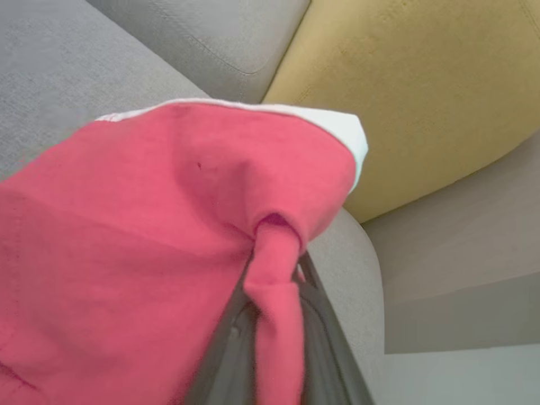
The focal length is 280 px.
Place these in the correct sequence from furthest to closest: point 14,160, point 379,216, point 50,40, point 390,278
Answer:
1. point 379,216
2. point 390,278
3. point 50,40
4. point 14,160

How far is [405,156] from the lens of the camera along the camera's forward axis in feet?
1.374

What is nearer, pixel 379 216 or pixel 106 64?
pixel 106 64

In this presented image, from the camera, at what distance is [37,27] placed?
25.7 centimetres

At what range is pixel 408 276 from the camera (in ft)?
1.413

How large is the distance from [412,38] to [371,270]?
1.085 feet

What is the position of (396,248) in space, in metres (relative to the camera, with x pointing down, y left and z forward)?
(0.082, -0.225, 0.480)

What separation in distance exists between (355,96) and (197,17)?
0.971 feet

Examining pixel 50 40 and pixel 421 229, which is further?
pixel 421 229

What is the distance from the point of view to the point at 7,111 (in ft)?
0.659

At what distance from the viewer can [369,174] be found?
457mm

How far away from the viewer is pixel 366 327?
382mm

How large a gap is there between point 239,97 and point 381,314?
442 millimetres

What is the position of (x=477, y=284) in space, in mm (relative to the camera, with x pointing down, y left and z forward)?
(106, -270, 342)

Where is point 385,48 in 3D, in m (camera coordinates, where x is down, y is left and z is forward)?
(-0.183, -0.136, 0.337)

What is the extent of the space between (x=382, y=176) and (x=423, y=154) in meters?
0.069

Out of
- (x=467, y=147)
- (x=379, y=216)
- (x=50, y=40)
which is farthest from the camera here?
(x=379, y=216)

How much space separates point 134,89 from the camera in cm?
29.5

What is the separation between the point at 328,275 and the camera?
0.364m

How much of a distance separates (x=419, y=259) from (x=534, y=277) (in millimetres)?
148

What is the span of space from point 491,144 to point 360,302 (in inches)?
11.38

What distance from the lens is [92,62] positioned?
10.93 inches

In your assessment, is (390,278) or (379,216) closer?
(390,278)
